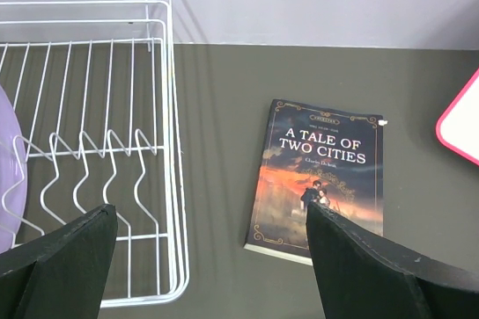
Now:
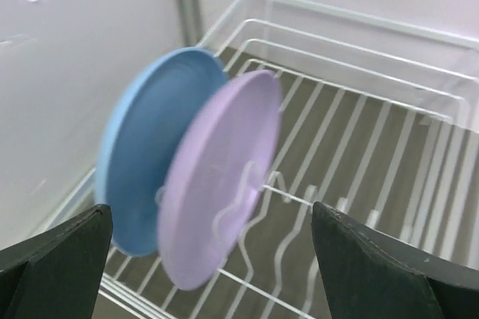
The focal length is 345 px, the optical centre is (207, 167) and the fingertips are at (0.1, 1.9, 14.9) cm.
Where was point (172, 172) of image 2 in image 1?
out of view
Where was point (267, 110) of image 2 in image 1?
out of view
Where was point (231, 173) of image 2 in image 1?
out of view
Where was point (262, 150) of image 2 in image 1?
[7, 123]
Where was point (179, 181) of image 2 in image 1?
out of view
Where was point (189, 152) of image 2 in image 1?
out of view
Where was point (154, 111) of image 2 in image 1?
out of view
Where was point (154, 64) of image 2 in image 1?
out of view
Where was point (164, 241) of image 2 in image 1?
out of view
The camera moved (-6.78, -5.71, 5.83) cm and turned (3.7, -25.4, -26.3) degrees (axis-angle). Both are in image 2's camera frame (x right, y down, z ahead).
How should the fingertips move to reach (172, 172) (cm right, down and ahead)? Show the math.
Same point in image 1: out of view, so can't triangulate
Depth ≈ 22.4 cm
Right of the camera = (x − centre x) × depth / focal length = (172 − 207) × 22.4 / 345 = -2.3 cm
Down from the camera = (y − centre y) × depth / focal length = (172 − 167) × 22.4 / 345 = 0.3 cm
From the fingertips = (right, down, depth) − fingertips = (-2.3, 0.3, 22.4) − (0.1, 1.9, 14.9) = (-2.4, -1.6, 7.5) cm
Between the fingers? no
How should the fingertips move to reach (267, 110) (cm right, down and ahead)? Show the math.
Same point in image 1: out of view, so can't triangulate
Depth ≈ 33.9 cm
Right of the camera = (x − centre x) × depth / focal length = (267 − 207) × 33.9 / 345 = 5.9 cm
Down from the camera = (y − centre y) × depth / focal length = (110 − 167) × 33.9 / 345 = -5.6 cm
From the fingertips = (right, down, depth) − fingertips = (5.9, -5.6, 33.9) − (0.1, 1.9, 14.9) = (5.8, -7.5, 19.0) cm
Between the fingers? no
